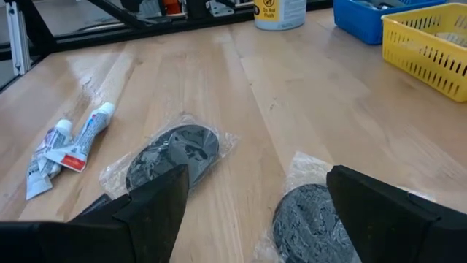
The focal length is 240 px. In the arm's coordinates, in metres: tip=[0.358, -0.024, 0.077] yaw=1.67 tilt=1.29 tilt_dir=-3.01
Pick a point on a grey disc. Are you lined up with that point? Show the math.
Grey disc: at (311, 240)
Where the gripper would land if lowered vertically: (265, 254)
Offset right in the image ~ 0.031 m
Offset up in the image ~ 0.006 m
Image right, in the arm's axes = (cos(yaw), sin(yaw)) = (cos(1.67), sin(1.67)) = (-0.099, 0.995)
Image up, in the arm's axes = (-sin(yaw), cos(yaw)) = (-0.995, -0.099)
Move = offset right * image right + offset up * image up = 0.031 * (-0.099, 0.995) + 0.006 * (-0.995, -0.099) = (-0.009, 0.030) m
Goal = tip + move = (0.358, -0.024) + (-0.009, 0.030) = (0.349, 0.006) m
Distance to move = sqrt((-0.009)**2 + 0.030**2) = 0.031 m
Lined up (within 0.02 m)? 0.031 >= 0.02, so no
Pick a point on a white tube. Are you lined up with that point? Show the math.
White tube: at (44, 169)
Where the gripper would land if lowered vertically: (265, 254)
Offset right in the image ~ -0.203 m
Offset up in the image ~ 0.089 m
Image right, in the arm's axes = (cos(yaw), sin(yaw)) = (cos(1.67), sin(1.67)) = (-0.099, 0.995)
Image up, in the arm's axes = (-sin(yaw), cos(yaw)) = (-0.995, -0.099)
Move = offset right * image right + offset up * image up = -0.203 * (-0.099, 0.995) + 0.089 * (-0.995, -0.099) = (-0.068, -0.211) m
Goal = tip + move = (0.358, -0.024) + (-0.068, -0.211) = (0.290, -0.235) m
Distance to move = sqrt((-0.068)**2 + (-0.211)**2) = 0.222 m
Lined up (within 0.02 m)? 0.222 >= 0.02, so no
